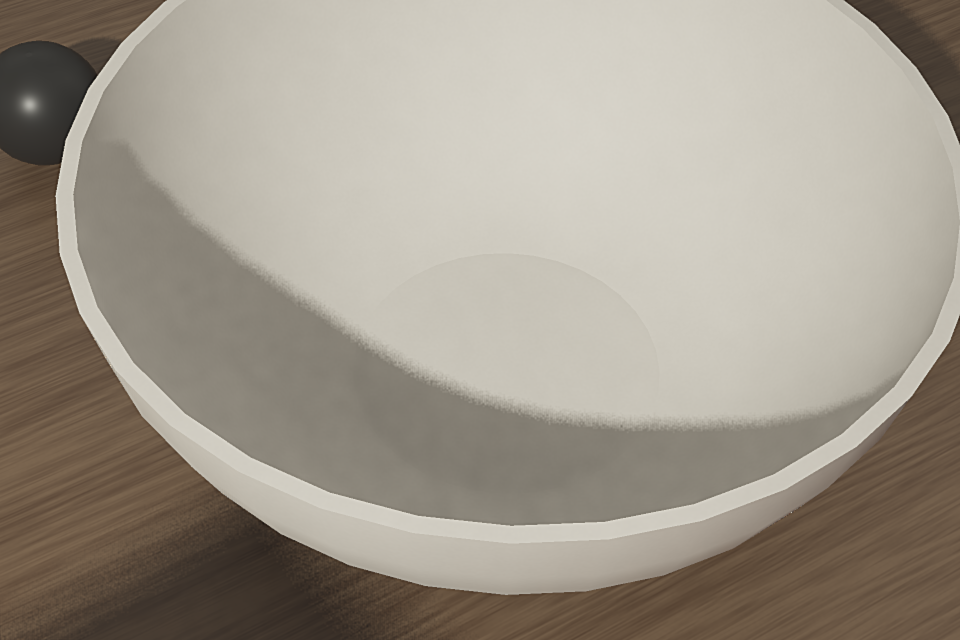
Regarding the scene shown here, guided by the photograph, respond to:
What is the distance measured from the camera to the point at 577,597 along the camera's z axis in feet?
0.91

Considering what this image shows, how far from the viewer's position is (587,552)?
214mm

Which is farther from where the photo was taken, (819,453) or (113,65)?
(113,65)

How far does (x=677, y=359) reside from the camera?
1.016 ft

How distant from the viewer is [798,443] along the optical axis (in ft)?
0.89

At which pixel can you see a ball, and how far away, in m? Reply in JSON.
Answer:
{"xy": [40, 99], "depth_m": 0.331}

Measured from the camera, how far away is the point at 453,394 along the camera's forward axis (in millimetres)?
304

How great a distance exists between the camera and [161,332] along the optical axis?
10.85 inches

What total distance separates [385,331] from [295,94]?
0.183 feet

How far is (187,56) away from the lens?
11.64 inches

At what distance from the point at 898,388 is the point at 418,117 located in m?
0.14

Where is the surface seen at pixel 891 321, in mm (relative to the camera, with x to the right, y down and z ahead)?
(77, 0, 270)

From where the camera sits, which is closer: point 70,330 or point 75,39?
point 70,330

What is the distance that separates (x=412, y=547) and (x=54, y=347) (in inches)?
5.22

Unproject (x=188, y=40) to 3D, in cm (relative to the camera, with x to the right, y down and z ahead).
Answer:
(-5.9, -5.7, 29.4)

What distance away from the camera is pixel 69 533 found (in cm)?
28.5

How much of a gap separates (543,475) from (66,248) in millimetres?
104

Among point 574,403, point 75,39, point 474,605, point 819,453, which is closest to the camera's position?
point 819,453
